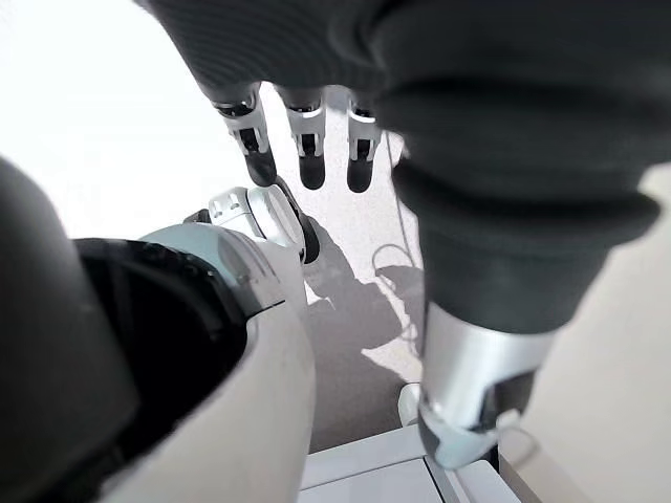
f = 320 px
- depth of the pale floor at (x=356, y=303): 754 millimeters
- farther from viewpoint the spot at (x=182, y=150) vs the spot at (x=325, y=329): the spot at (x=325, y=329)
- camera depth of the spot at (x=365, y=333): 763 millimeters
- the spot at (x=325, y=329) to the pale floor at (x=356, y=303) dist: 97 millimeters
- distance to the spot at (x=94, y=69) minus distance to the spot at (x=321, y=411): -187 millimeters
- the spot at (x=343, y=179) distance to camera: 714 millimeters
